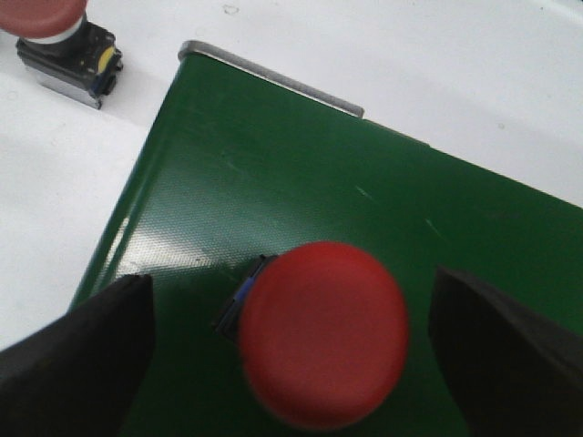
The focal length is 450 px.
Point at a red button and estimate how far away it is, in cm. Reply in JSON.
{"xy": [324, 332], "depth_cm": 10.4}
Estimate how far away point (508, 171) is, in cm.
28.7
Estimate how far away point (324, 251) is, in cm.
11.1
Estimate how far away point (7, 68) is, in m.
0.240
